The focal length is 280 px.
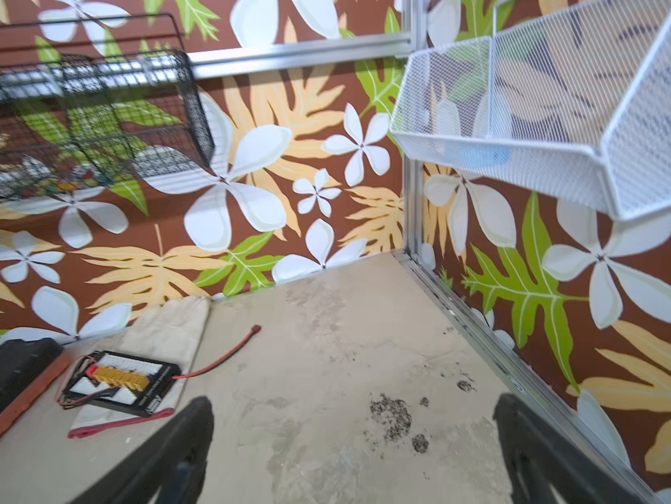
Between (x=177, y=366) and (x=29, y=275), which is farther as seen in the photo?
(x=29, y=275)

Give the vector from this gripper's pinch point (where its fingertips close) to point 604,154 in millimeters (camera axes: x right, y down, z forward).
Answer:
(126, -94, 35)

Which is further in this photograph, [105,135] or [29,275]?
[29,275]

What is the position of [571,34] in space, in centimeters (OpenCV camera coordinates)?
(22.2, -19.1, 25.2)

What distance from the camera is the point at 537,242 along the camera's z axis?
1.146 feet

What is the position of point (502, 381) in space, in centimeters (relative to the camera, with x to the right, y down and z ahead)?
(22.3, 16.2, 36.4)

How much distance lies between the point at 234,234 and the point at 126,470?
541 mm

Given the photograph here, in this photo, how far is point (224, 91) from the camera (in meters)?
0.468

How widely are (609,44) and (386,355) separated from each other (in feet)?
1.319

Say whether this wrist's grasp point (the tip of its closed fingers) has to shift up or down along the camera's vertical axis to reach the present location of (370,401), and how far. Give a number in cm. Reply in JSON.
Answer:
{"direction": "down", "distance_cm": 13.5}

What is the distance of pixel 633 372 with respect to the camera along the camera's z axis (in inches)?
10.73

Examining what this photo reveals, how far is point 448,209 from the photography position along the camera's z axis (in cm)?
53.5

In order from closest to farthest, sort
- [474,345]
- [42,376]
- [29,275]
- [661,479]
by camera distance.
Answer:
[661,479]
[474,345]
[42,376]
[29,275]

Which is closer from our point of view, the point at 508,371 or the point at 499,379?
the point at 499,379

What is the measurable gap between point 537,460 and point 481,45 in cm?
41.5

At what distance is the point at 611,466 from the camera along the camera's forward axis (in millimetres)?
309

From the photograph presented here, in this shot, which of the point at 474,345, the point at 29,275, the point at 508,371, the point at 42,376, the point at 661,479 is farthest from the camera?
the point at 29,275

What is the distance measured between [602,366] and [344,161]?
19.24 inches

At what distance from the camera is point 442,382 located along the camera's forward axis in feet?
1.234

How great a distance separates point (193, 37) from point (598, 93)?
0.507m

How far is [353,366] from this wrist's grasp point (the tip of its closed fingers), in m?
0.344

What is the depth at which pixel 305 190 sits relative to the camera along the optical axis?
0.579 metres

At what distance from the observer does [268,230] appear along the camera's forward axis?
596 mm

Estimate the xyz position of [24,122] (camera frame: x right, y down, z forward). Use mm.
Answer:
(-432, -168, 422)

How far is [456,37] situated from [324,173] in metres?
0.301

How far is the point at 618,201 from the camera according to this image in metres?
0.142

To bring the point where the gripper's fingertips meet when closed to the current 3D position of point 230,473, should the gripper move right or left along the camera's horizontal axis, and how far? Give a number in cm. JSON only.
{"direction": "left", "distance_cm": 12.3}
